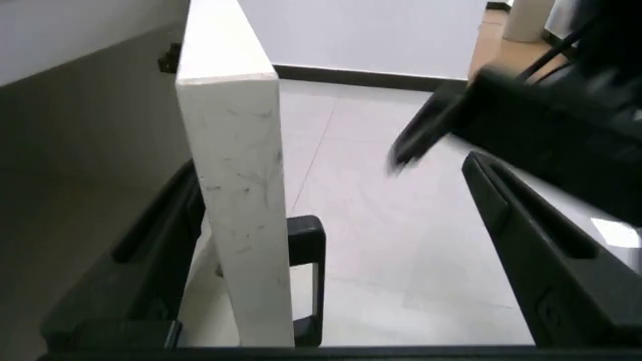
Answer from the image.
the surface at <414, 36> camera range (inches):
46.1
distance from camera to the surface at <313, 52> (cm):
122.1
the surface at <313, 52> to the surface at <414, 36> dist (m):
0.369
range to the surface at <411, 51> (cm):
118.8
